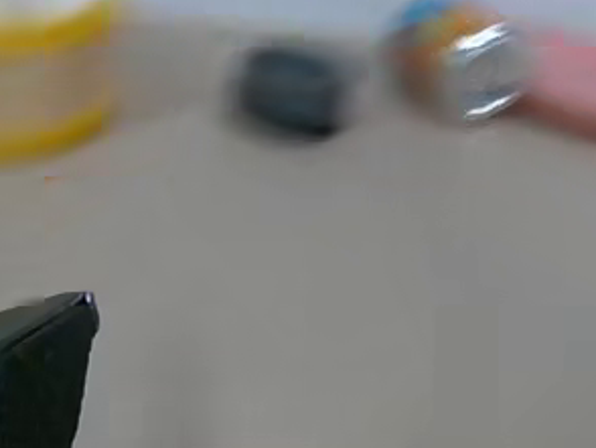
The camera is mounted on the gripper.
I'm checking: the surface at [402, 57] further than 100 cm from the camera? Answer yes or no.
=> no
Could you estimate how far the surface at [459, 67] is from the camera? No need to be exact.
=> 52 cm
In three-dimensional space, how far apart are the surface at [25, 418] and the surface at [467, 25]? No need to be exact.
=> 50 cm
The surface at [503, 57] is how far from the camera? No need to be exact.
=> 53 cm
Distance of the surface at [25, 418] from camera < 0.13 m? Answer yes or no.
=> yes
